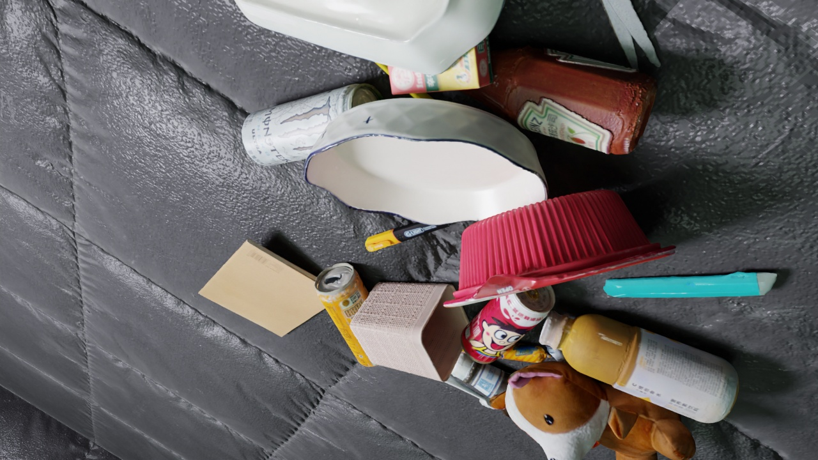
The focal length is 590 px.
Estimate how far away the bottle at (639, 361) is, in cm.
60.3
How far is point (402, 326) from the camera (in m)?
0.670
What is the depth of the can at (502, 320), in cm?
65.4
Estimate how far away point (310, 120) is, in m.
0.540
